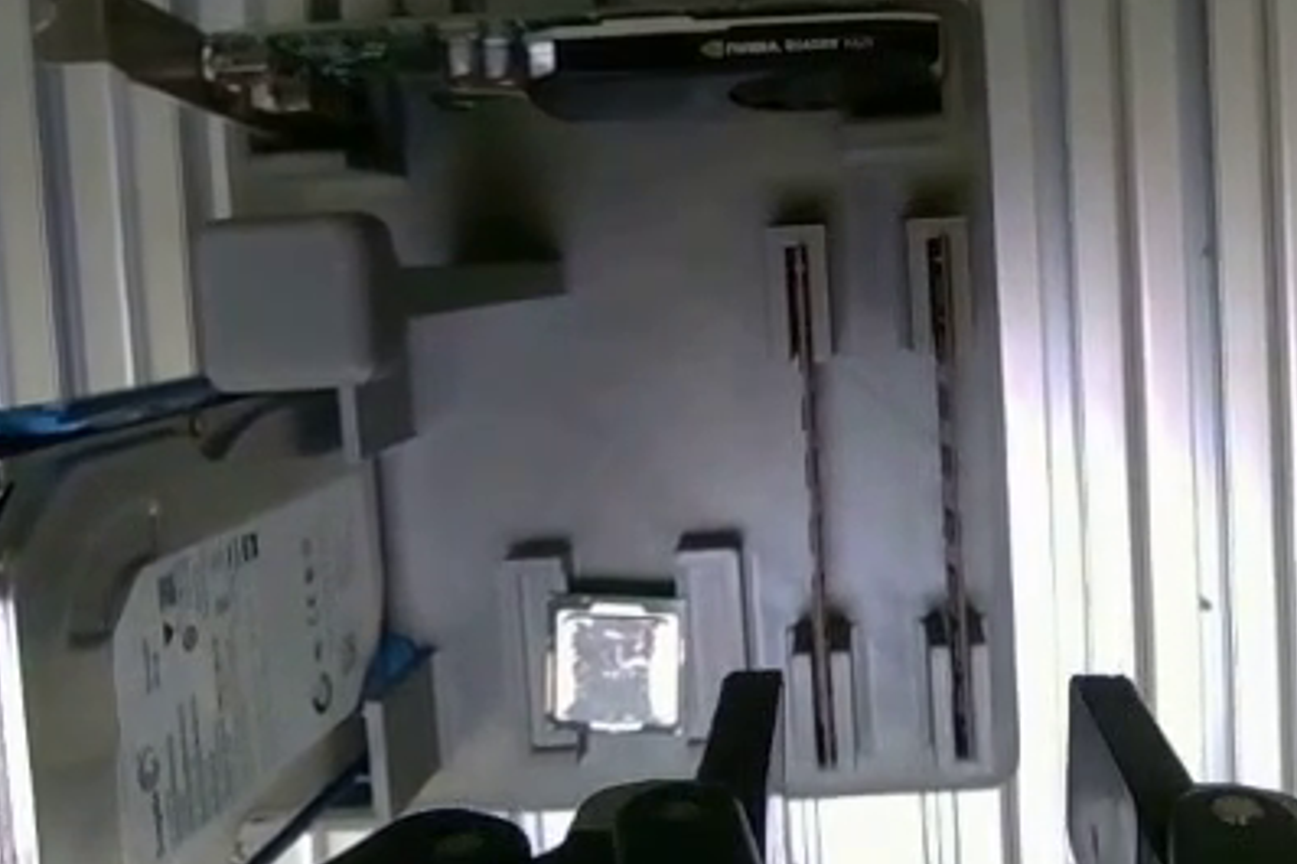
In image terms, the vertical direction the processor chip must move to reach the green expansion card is up.
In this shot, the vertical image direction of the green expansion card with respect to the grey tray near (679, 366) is up.
